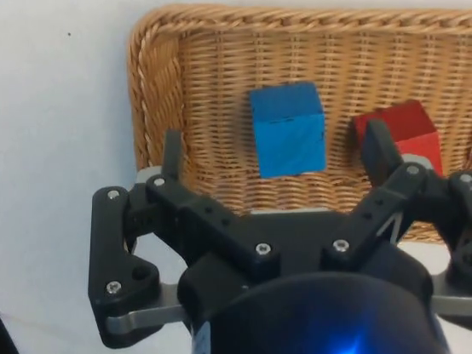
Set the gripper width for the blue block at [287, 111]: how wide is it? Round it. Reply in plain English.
Looks like 5 centimeters.
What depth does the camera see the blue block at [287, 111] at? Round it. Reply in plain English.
37 centimeters from the camera.
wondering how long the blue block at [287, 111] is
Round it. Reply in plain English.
Approximately 7 centimeters.
